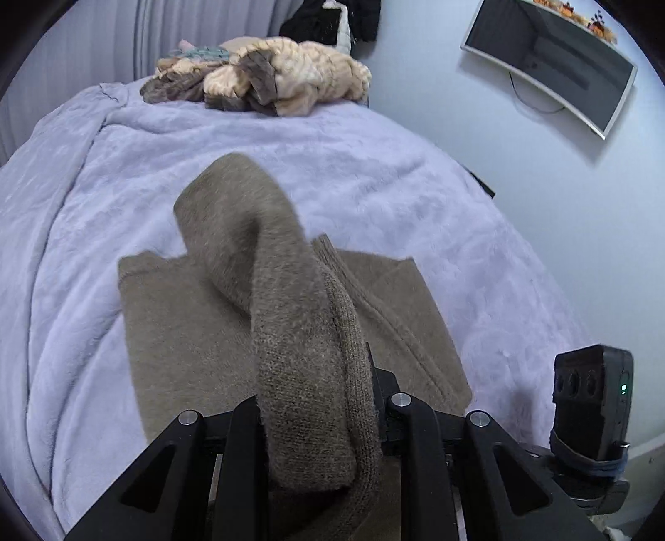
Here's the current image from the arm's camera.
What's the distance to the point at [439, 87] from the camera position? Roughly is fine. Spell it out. Ninety-three centimetres
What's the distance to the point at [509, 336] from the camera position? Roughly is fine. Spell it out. Twenty-three centimetres
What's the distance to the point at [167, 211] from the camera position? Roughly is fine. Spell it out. Twenty-three centimetres
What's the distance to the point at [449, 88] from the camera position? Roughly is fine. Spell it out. Eighty-nine centimetres
